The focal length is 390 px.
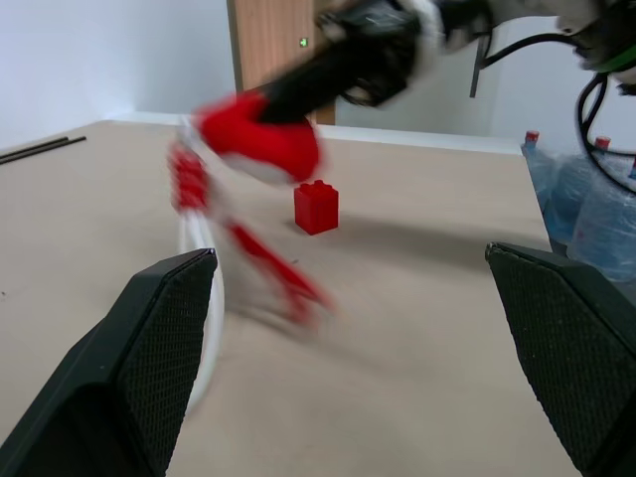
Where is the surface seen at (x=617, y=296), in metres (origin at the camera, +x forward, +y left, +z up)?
(0.067, -0.051, -0.010)

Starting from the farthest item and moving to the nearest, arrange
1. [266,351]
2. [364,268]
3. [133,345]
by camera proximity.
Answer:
[364,268]
[266,351]
[133,345]

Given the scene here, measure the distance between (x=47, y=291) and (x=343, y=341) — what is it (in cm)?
22.3

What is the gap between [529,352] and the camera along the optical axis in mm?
83

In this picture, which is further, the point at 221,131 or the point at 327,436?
the point at 221,131

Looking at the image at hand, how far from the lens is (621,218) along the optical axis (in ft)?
3.29

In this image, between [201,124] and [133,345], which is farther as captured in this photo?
[201,124]

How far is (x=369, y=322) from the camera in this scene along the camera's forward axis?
0.819ft

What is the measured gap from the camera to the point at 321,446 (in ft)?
0.58

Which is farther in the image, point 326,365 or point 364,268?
point 364,268

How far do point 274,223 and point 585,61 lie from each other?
0.897 ft

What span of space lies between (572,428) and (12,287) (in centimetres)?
35.5

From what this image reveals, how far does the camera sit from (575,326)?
0.223 ft

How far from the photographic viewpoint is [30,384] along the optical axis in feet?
0.70

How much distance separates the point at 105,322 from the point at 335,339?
0.18m

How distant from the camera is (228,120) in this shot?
0.760ft

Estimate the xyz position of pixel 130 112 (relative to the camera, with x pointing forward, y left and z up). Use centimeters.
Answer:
(85.1, 41.2, 27.6)

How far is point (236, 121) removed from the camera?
232 mm

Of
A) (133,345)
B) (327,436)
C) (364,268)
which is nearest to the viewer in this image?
(133,345)

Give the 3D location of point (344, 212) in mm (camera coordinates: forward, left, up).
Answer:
(398, -25, 27)

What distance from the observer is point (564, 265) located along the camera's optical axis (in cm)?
7.5

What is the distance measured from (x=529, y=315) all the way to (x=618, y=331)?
23 millimetres

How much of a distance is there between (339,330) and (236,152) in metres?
0.12
